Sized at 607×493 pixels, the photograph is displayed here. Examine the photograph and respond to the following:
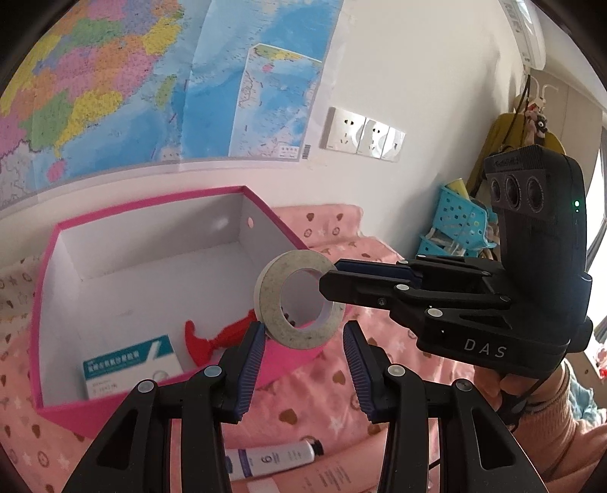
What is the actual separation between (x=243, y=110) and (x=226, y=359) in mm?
326

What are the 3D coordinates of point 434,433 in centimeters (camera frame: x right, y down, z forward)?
(15.8, 20.1, 19.6)

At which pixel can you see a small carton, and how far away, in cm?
(131, 366), 17.2 cm

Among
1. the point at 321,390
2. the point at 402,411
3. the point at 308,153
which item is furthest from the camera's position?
the point at 308,153

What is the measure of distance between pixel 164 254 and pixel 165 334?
13.8 centimetres

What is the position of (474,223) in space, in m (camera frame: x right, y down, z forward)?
(0.589, -0.152, 0.643)

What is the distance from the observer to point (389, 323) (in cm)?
33.5

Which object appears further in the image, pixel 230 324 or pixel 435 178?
pixel 435 178

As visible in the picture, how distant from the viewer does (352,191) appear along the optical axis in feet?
1.657

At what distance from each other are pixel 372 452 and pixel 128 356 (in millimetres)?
265

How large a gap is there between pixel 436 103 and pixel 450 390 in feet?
2.319

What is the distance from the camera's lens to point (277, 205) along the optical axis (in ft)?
1.386

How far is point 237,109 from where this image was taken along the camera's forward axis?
0.267 m

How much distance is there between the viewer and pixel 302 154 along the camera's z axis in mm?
380

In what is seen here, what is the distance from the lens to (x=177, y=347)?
0.222 metres

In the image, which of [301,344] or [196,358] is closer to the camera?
[301,344]

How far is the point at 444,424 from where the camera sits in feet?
0.189

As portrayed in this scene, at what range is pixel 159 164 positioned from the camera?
0.255 meters
